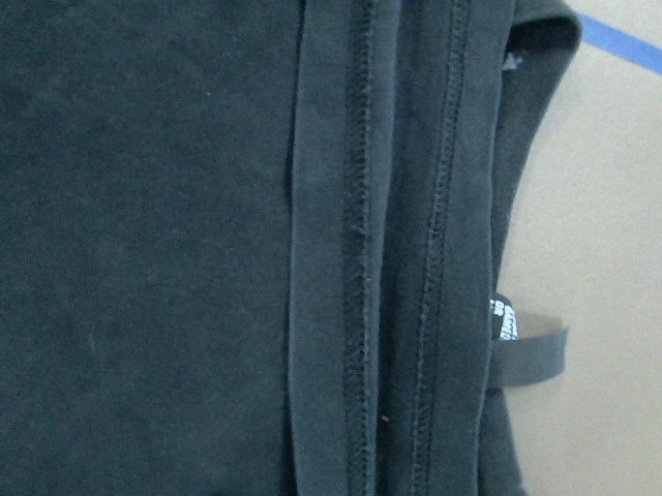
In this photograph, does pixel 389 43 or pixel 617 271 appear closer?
pixel 389 43

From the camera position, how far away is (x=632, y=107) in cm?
18.3

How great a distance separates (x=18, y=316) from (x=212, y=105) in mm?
79

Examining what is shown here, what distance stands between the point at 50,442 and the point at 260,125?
10.5 centimetres

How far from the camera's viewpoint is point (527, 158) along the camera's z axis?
0.549 feet

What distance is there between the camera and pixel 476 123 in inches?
6.14

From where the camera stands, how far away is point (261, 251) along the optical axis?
140 mm

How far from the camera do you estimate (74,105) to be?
13.3cm

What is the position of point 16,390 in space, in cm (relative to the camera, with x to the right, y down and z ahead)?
(-8.5, 3.9, 12.8)

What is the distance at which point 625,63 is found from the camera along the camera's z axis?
183 millimetres

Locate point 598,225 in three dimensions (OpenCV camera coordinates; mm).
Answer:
(99, -8, 179)

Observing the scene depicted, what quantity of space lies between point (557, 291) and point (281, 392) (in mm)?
106

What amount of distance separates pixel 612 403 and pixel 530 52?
0.433 ft

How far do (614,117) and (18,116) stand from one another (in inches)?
7.89

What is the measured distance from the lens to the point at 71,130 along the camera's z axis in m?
0.132

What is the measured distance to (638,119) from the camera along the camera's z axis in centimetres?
18.4

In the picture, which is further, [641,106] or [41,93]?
[641,106]

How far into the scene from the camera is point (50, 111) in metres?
0.132

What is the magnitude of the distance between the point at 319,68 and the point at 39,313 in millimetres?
105

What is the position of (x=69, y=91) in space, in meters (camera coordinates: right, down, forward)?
(-0.073, -0.043, 0.132)
